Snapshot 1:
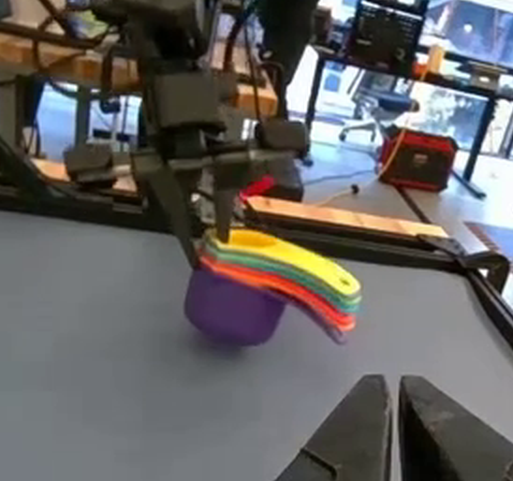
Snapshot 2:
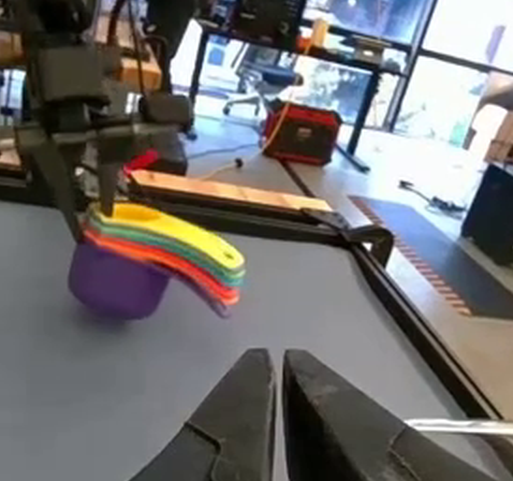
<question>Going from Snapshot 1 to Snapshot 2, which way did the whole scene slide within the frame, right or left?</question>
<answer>Left.</answer>
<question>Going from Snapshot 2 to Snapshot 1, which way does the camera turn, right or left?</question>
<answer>Left.</answer>
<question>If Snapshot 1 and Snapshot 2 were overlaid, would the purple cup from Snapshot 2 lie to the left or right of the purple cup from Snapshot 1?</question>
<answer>Left.</answer>
